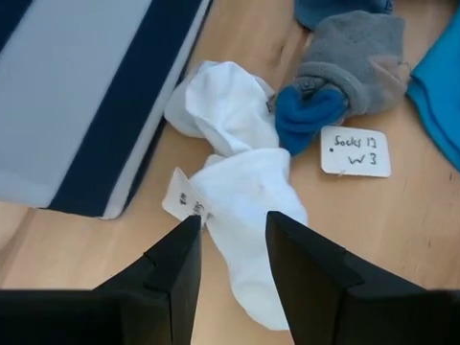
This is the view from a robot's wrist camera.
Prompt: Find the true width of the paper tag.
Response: 5.0 cm

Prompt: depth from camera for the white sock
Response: 19.9 cm

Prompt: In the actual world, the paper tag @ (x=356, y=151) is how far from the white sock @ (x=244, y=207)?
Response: 9.9 cm

